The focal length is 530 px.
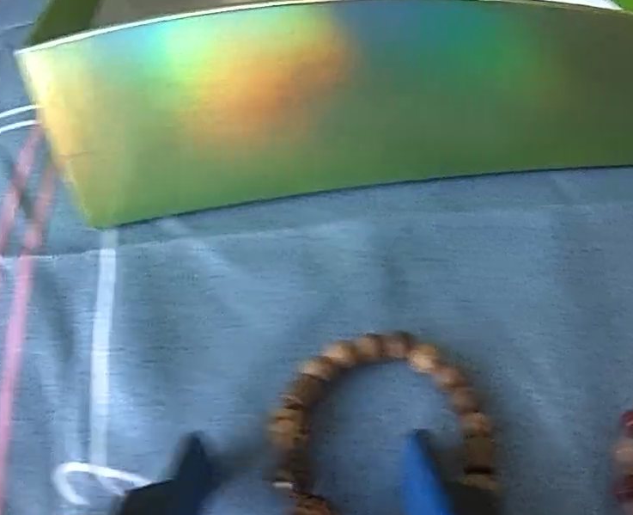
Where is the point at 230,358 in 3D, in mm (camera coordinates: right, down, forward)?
(-24, 28, 143)

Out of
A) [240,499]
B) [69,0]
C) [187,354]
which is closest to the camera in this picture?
[240,499]

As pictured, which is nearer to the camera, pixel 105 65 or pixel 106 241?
pixel 105 65

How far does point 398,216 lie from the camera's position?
0.590 ft

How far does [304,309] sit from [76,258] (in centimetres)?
8.1

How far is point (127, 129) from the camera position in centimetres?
14.7

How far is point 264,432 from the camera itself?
0.424 feet

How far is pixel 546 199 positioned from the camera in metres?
0.188

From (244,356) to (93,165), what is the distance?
7.6 centimetres

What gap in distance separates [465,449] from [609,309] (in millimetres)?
74

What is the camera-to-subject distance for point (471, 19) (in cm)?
14.0

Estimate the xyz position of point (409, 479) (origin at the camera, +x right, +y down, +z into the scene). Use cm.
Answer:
(2.1, 4.9, 11.0)

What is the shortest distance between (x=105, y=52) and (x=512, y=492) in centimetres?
15.6

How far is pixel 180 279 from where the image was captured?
162mm

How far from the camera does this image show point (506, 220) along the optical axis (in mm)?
180

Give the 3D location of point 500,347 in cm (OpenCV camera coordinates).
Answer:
(5.4, 2.6, 14.7)

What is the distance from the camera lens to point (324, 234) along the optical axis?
0.174 metres

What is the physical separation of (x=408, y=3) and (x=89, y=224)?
125 mm

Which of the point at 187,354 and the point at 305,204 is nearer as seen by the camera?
the point at 187,354

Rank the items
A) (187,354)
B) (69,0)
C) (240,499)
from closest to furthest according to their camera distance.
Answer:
(240,499)
(187,354)
(69,0)

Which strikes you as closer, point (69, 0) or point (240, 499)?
point (240, 499)

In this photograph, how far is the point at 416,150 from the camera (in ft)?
0.581

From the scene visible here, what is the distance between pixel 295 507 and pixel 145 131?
0.368 feet
